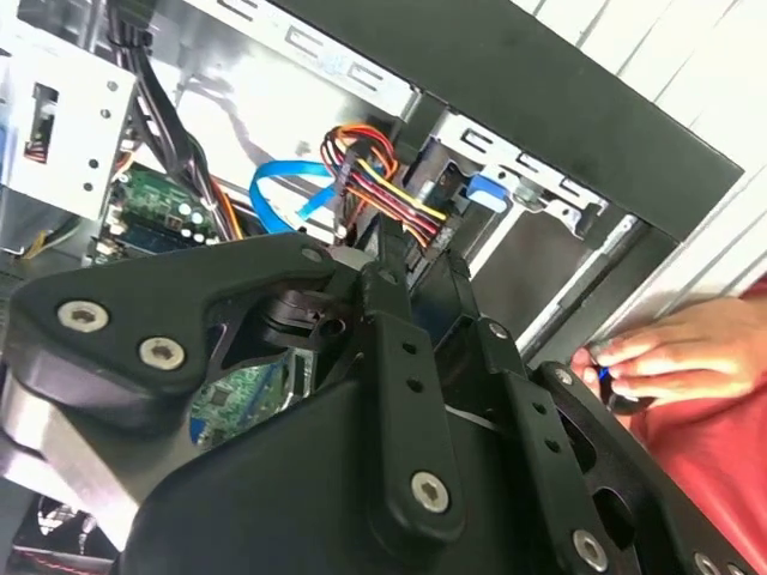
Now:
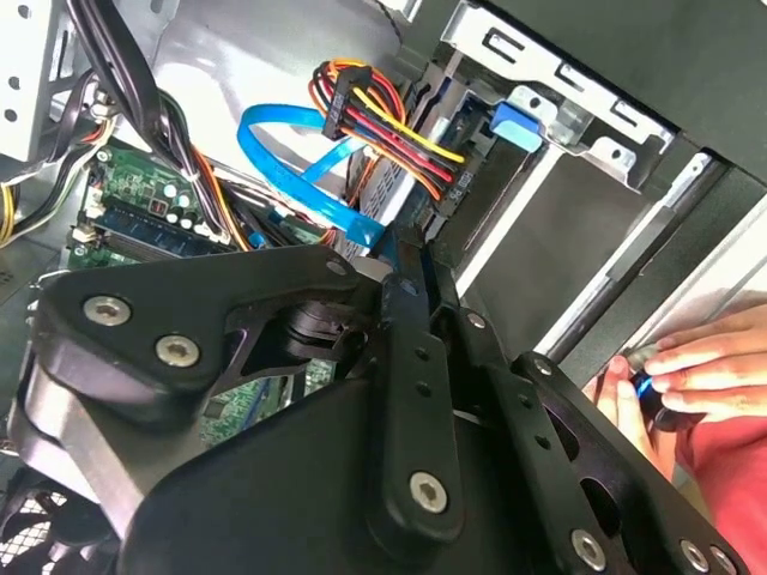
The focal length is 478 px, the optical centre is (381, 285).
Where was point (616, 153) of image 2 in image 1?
[565, 211]
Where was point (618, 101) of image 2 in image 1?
[565, 179]
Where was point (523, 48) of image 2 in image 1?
[491, 142]
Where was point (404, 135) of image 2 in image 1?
[397, 196]
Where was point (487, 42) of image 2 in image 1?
[464, 138]
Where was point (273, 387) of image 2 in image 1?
[276, 378]
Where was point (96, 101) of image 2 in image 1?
[124, 137]
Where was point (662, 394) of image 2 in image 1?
[613, 381]
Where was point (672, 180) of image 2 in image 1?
[608, 234]
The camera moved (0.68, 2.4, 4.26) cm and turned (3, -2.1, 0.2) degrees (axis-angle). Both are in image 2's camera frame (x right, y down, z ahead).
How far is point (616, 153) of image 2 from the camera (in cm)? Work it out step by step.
Same point in image 1: (565, 211)
Lens distortion: small
Without the rotation = (565, 211) rotated by (-3, 2.1, -0.2) degrees = (584, 235)
Parallax in y = 235 - 153 = 82 px
Pixels from centre = 235 - 285 = -50 px
Depth = (focal length * move down - pixels from centre * move ahead) / parallax = (478 * 2.4 - (-50) * 4.26) / 82 = (1147.2 - (-213)) / 82 = 1360.2 / 82 = 16.6 cm
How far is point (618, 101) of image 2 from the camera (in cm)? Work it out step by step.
Same point in image 1: (565, 179)
Lens distortion: small
Without the rotation = (565, 179) rotated by (-3, 2.1, -0.2) degrees = (583, 203)
Parallax in y = 203 - 101 = 102 px
Pixels from centre = 203 - 285 = -82 px
Depth = (focal length * move down - pixels from centre * move ahead) / parallax = (478 * 2.4 - (-82) * 4.26) / 102 = (1147.2 - (-349.32)) / 102 = 1496.52 / 102 = 14.7 cm
